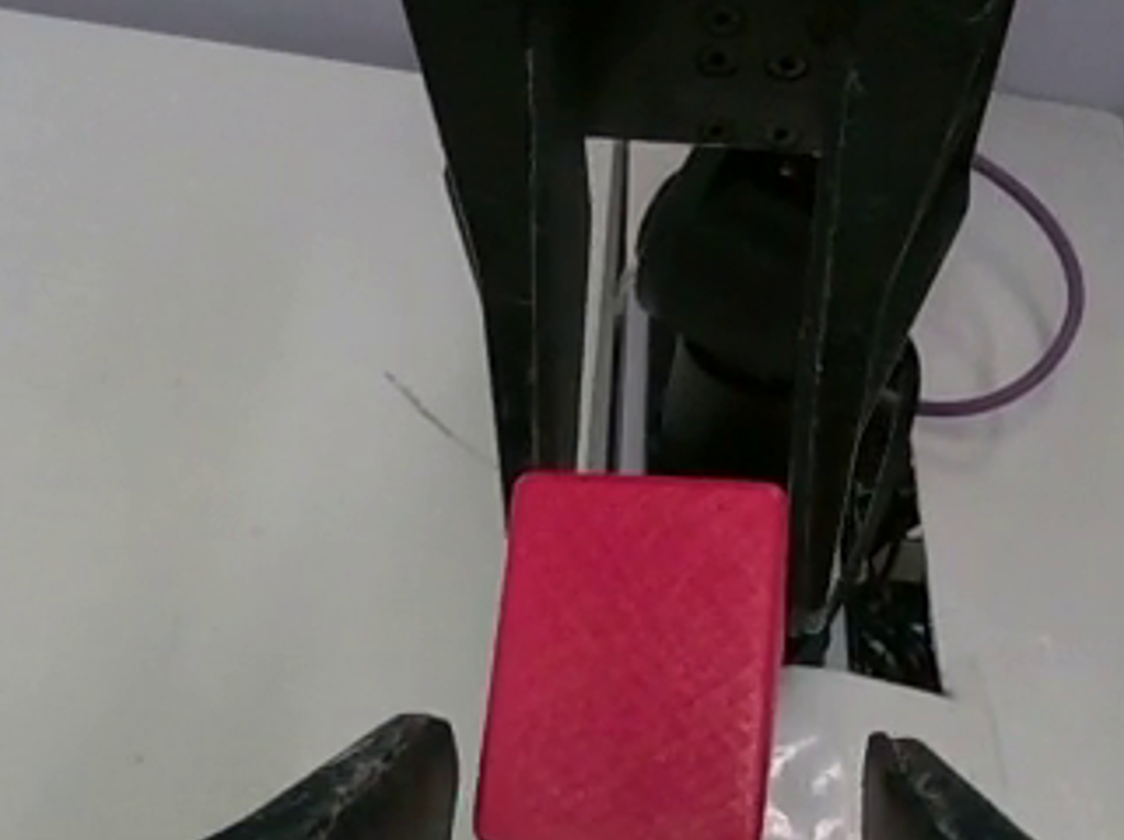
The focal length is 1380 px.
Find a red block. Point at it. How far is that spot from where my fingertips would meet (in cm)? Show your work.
Where the fingertips would meet: pixel (647, 761), depth: about 14.9 cm
Red block: pixel (639, 649), depth: about 15.1 cm
Forward = object depth - fingertip depth = 15.1 - 14.9 = 0.2 cm
Right of the fingertips: about -0.1 cm
Down from the fingertips: about -1.2 cm
Total distance = sqrt(forward^2 + right^2 + down^2) = sqrt(0.2^2 + (-0.1)^2 + (-1.2)^2) = 1.2 cm
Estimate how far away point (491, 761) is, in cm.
14.7
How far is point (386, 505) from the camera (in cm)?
52.4
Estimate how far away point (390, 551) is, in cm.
51.1
